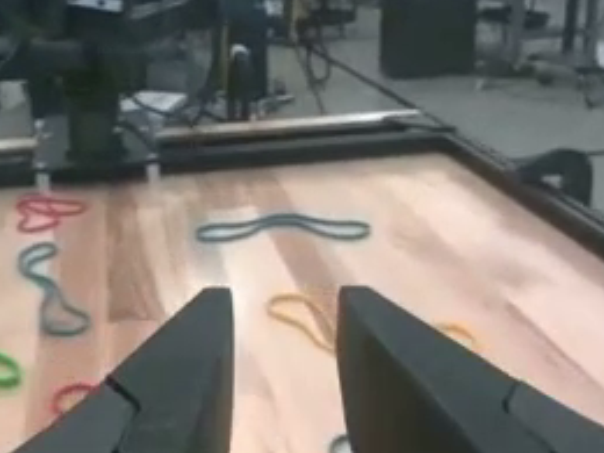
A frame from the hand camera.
1. What's the distance to the spot at pixel column 375, row 231 from the camera position? (in inches)
24.7
2. From the camera, how far is the spot at pixel column 384, row 268? (in inches)
22.2
3. Depth comparison between the spot at pixel column 379, row 400 and the spot at pixel column 493, row 66: which is farther?
spot at pixel column 493, row 66
4. How much is the distance from the spot at pixel column 228, row 224 to the spot at pixel column 375, row 231? (in inches)
4.8
5. Seen from the camera, which is farther off, the spot at pixel column 428, row 451 or the spot at pixel column 121, row 193?
spot at pixel column 121, row 193
6. the spot at pixel column 228, row 224 further than 39 inches from cam
Return a boolean.
false
7. Estimate how far the spot at pixel column 384, row 268 lies from the spot at pixel column 428, row 451 in the physical scene. (in inches)
19.3
